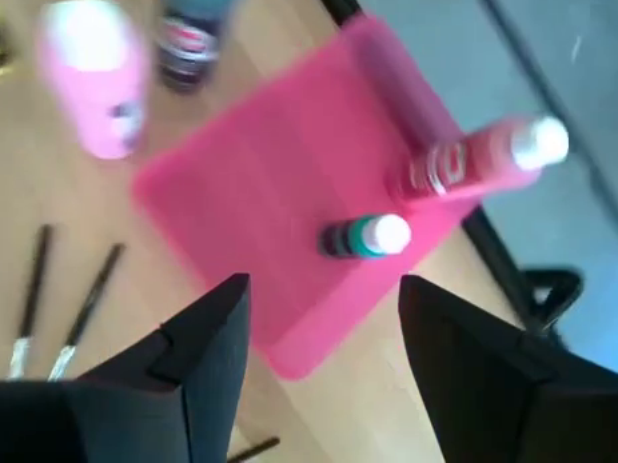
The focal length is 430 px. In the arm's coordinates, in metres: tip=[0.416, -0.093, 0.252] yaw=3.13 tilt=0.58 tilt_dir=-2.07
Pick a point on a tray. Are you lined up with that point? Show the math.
Tray: at (251, 183)
Going straight down, the gripper lands at: (208, 287)
Gap right in the image ≈ 0.035 m
Gap up in the image ≈ 0.089 m
Image right, in the arm's axes = (cos(yaw), sin(yaw)) = (cos(3.13), sin(3.13)) = (-1.000, 0.012)
Image up, in the arm's axes = (-sin(yaw), cos(yaw)) = (-0.012, -1.000)
Move = gap right * image right + gap up * image up = 0.035 * (-1.000, 0.012) + 0.089 * (-0.012, -1.000) = (-0.036, -0.089) m
New position = tip + move = (0.416, -0.093) + (-0.036, -0.089) = (0.380, -0.182) m
Length of the move = sqrt((-0.036)^2 + (-0.089)^2) = 0.096 m
Lined up (within 0.02 m)? 0.096 >= 0.02, so no
